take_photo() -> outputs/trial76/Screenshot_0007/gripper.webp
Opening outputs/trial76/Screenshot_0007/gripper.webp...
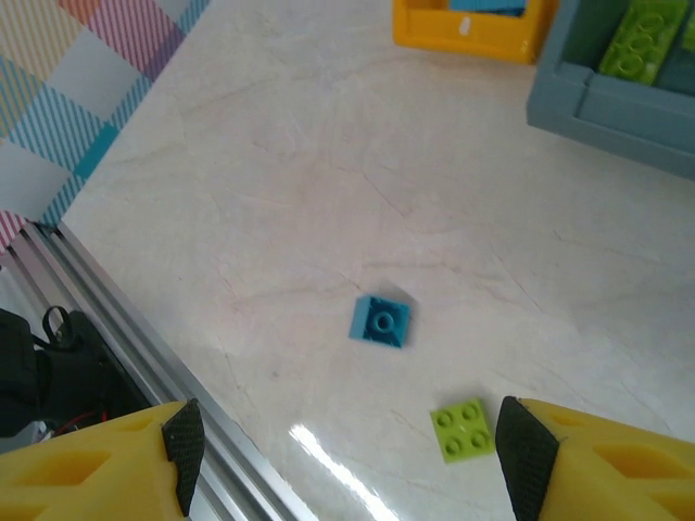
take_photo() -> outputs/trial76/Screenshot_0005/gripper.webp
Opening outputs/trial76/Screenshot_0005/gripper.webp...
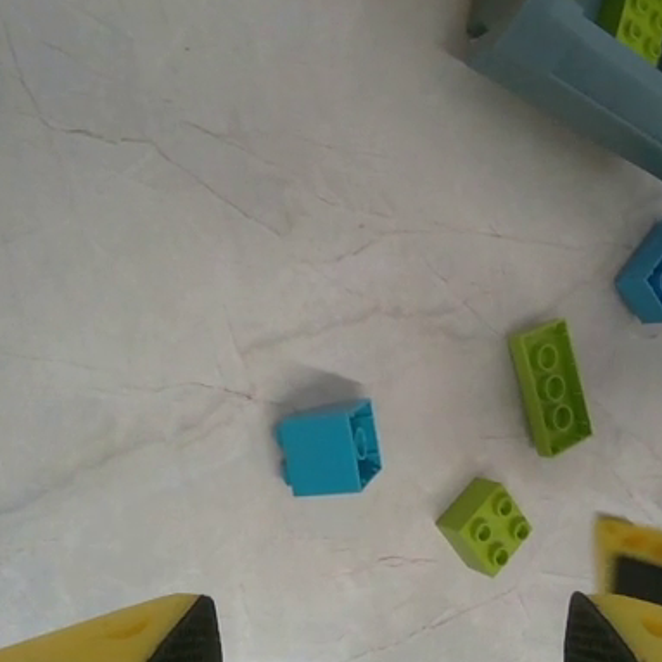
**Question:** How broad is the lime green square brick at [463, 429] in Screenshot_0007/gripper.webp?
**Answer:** Approx. 3.1 cm

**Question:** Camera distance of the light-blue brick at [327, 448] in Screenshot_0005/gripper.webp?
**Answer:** Approx. 26.2 cm

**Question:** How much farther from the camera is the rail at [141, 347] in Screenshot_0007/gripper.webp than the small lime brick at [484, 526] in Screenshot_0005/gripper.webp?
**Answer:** 11.5 cm

